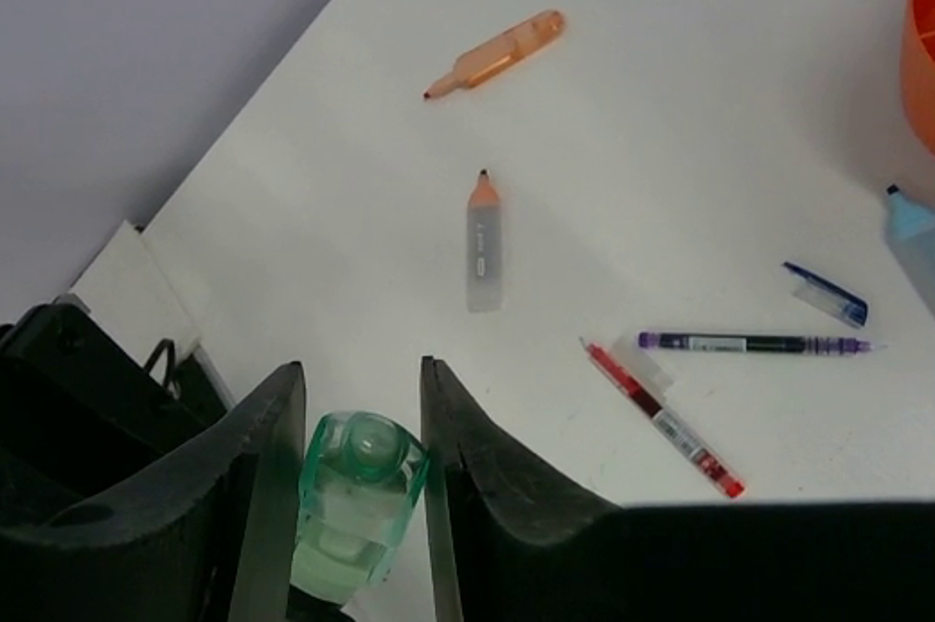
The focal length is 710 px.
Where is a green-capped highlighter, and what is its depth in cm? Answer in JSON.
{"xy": [367, 468], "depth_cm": 14.1}
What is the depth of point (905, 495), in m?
0.340
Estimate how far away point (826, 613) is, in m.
0.030
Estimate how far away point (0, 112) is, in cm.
58.1
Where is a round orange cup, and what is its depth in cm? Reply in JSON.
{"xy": [930, 56], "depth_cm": 31.3}
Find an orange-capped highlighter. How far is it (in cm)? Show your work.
Pixel: (515, 45)
Edge pixels: (424, 96), (563, 17)
Apparent span = sqrt((563 - 424)^2 + (96 - 17)^2) = 160 px
True span: about 11.7 cm
Distance from the camera = focal length * true span / apparent span = 710 * 11.7 / 160 = 51.9 cm
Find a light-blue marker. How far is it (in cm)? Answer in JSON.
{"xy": [921, 239], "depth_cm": 35.8}
